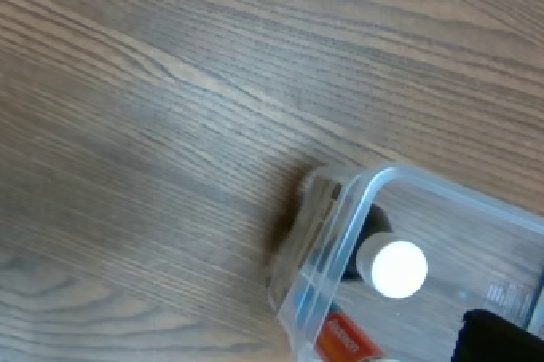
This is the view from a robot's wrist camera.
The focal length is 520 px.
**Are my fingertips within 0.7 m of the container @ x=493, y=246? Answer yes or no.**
Yes

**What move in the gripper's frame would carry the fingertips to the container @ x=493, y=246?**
0.220 m to the right / 0.171 m down / 0.250 m forward

